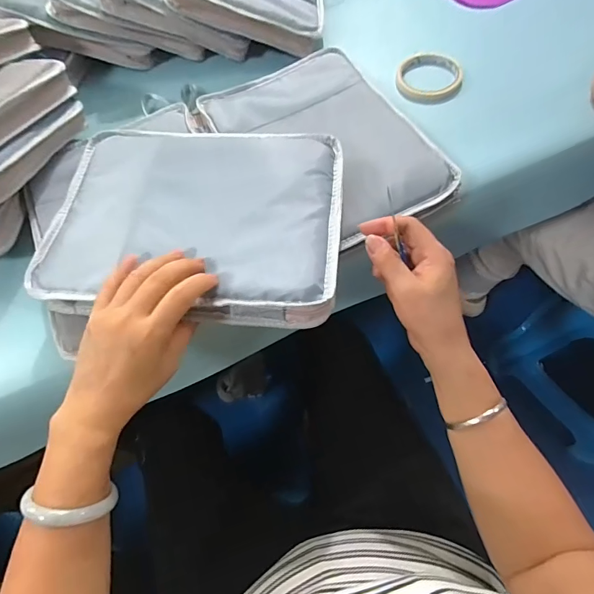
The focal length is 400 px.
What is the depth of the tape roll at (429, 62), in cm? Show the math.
Endpoints: (395, 78), (463, 78)
Actual size ~ 9.4 cm
Size in pixels = 463 - 395 = 68 px
Distance = focal length * actual size / size in pixels = 400 * 9.4 / 68 = 55.3 cm
